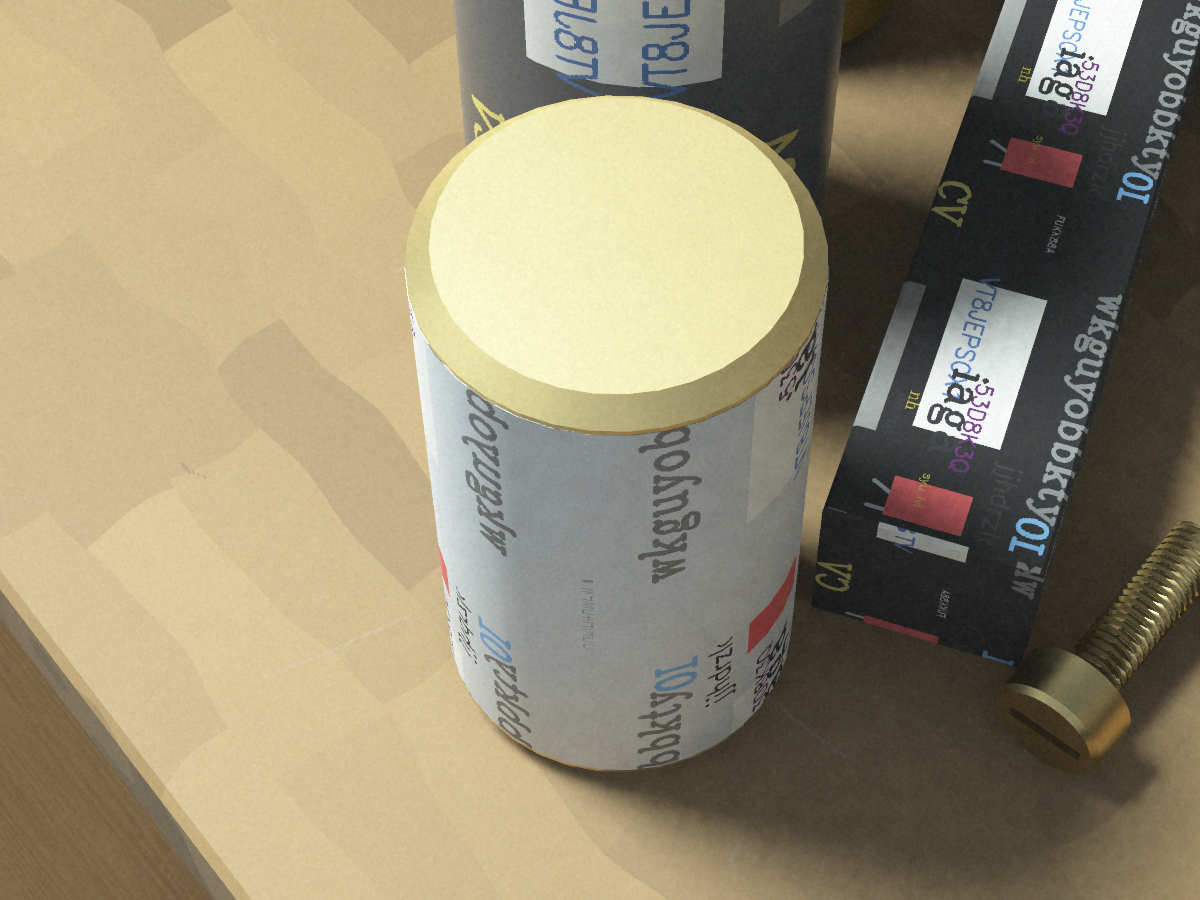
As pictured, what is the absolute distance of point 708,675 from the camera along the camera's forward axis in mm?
448

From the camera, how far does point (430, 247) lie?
0.39 m

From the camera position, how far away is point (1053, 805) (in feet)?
1.54

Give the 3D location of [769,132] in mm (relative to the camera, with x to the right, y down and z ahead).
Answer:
(31, -58, 460)

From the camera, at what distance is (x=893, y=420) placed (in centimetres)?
47.5

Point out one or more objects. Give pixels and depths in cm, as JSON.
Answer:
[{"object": "can", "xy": [618, 421], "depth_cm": 37.6}]

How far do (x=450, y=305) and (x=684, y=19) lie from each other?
7.5 cm

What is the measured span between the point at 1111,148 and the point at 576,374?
0.584ft

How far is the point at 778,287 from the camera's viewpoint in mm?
385

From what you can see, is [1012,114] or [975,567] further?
[1012,114]

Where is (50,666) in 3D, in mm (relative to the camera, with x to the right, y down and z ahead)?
(-109, 43, 502)

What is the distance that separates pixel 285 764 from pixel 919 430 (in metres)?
0.14

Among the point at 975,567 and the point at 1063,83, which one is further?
the point at 1063,83

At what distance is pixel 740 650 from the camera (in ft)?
1.47

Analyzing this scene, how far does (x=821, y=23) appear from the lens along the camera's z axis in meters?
0.45

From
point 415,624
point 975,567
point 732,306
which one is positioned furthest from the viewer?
point 415,624

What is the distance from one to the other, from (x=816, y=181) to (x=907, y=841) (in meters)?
0.13

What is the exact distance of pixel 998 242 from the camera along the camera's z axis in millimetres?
498
